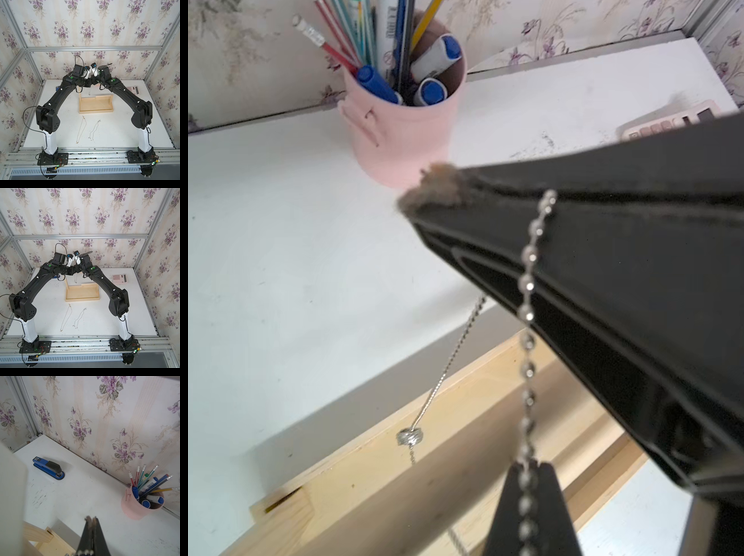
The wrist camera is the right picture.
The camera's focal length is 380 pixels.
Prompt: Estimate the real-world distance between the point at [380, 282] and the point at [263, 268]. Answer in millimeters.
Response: Roughly 91 mm in a straight line.

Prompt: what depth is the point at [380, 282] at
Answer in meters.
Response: It's 0.366 m away.

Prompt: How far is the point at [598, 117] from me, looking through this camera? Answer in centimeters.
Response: About 47.1 cm.

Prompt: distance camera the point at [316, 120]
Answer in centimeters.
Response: 40.0 cm.

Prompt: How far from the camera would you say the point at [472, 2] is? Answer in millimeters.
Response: Roughly 398 mm.

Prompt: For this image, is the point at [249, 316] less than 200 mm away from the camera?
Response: Nope

